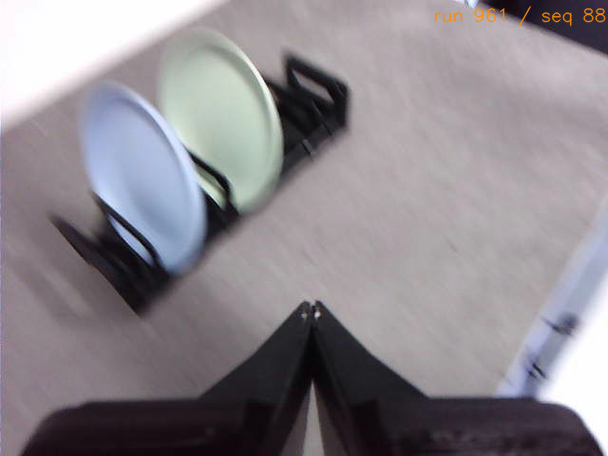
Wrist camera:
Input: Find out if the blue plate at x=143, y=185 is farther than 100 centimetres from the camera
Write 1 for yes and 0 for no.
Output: 0
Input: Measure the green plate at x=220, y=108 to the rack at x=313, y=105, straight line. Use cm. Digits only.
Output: 12.8
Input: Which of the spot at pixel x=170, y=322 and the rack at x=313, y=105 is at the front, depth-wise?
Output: spot at pixel x=170, y=322
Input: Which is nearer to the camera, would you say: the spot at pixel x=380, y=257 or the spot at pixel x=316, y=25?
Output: spot at pixel x=380, y=257
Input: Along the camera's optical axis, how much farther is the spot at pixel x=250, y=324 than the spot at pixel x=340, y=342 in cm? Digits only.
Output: 39.0
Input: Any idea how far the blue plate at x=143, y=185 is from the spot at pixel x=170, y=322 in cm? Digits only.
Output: 16.3
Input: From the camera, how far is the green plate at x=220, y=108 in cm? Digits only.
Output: 54.5
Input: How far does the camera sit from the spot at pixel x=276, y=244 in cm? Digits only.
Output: 55.4
